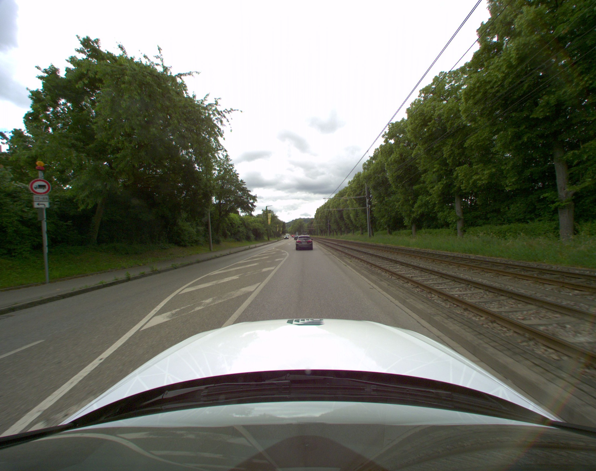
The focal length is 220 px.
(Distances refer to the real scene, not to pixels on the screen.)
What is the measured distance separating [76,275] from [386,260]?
15.1m

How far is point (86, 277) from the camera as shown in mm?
9561

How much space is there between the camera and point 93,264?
38.8ft

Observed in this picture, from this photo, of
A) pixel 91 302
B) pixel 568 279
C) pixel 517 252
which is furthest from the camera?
pixel 517 252

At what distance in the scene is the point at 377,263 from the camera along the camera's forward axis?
40.6 feet

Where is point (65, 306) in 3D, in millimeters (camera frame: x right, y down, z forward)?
(-6097, 1843, 5745)

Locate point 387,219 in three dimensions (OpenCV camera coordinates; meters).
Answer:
(12.81, -2.21, 33.42)

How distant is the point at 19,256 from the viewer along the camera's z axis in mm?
9864

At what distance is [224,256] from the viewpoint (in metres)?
20.4

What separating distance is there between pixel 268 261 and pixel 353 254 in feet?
24.4

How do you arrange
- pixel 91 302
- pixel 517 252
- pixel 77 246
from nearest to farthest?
pixel 91 302
pixel 517 252
pixel 77 246

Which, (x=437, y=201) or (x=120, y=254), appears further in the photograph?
(x=437, y=201)

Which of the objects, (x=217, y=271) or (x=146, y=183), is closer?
(x=217, y=271)

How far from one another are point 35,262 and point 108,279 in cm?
423

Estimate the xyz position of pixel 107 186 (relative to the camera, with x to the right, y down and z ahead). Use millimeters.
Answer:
(-11805, -2853, 13545)

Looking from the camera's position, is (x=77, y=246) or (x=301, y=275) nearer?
(x=301, y=275)

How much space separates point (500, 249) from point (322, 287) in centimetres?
1094

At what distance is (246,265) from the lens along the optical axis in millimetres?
11852

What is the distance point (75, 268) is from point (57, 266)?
0.60 metres

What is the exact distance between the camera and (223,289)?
6.57 meters

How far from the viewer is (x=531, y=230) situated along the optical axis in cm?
1330

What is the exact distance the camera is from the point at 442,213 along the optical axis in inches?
854

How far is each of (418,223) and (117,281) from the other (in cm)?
3120
